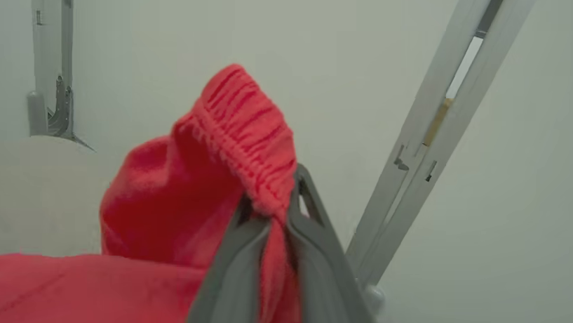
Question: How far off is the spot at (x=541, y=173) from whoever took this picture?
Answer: 46.7 cm

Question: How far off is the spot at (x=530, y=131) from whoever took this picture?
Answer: 46.2 cm

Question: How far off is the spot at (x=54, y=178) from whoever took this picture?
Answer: 48.9 cm

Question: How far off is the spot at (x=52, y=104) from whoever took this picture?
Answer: 102.7 cm

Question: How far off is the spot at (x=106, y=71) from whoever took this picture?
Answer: 86.8 cm

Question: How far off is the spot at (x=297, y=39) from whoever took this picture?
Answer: 59.2 cm

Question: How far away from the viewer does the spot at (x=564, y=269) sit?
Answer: 47.7 cm

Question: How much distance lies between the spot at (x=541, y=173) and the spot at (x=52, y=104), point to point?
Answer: 121.9 cm

